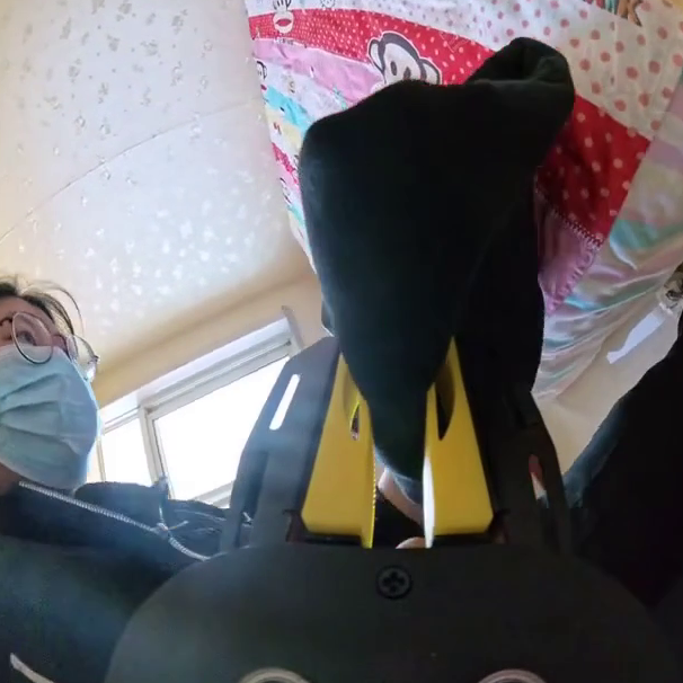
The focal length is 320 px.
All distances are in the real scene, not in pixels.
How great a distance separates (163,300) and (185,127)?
1.102 m

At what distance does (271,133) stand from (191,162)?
42.3cm

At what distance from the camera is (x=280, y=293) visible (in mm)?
2246

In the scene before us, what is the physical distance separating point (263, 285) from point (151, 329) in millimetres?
866

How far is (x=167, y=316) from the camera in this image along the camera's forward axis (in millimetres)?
2042

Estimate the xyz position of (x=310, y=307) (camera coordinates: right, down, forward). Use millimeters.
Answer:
(-213, -231, 2134)

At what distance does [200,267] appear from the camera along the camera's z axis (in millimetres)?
1881

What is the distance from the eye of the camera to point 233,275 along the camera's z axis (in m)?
2.054

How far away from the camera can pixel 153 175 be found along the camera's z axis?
1313mm

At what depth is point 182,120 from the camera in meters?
1.165

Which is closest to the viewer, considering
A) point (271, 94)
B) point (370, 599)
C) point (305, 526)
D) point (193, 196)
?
point (370, 599)

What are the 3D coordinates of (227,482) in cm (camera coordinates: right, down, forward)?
(-74.7, 88.4, 184.5)

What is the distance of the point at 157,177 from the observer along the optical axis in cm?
133.1

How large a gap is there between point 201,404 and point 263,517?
236.7 cm

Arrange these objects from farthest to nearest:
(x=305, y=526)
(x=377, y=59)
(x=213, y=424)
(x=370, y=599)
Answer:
(x=213, y=424) > (x=377, y=59) > (x=305, y=526) > (x=370, y=599)

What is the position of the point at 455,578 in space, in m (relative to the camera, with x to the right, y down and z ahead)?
(0.018, 0.041, 0.043)

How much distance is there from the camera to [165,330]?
6.995 feet

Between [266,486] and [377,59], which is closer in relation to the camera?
[266,486]

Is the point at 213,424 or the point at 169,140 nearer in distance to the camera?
the point at 169,140

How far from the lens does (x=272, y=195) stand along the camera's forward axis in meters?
1.714

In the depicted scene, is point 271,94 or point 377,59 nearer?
point 377,59

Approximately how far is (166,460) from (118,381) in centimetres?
67.9

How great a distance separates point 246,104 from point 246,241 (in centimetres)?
83.2
